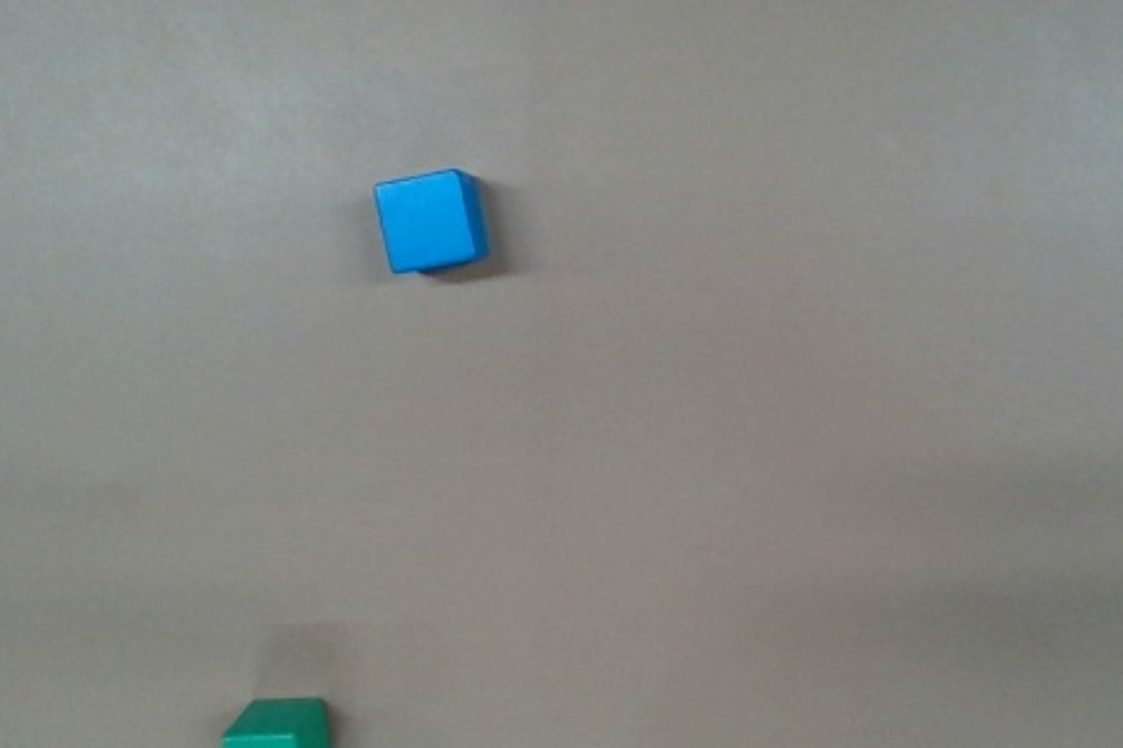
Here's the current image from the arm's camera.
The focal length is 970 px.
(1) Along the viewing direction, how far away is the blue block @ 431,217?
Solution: 52.6 cm
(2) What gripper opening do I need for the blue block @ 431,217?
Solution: 5.5 cm
